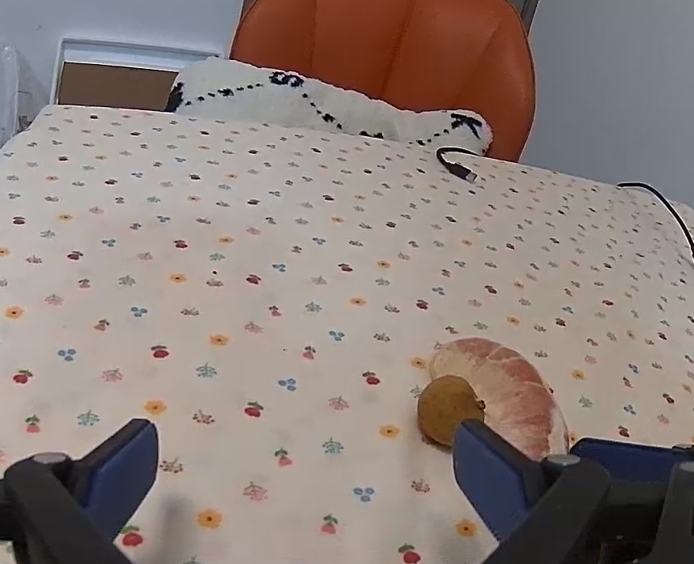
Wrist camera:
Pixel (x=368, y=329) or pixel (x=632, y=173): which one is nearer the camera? Pixel (x=368, y=329).
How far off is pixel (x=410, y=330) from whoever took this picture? 295 mm.
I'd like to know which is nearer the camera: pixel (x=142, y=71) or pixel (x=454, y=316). Pixel (x=454, y=316).
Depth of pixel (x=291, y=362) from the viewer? 253 mm.
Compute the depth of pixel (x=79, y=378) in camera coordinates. 211 mm.
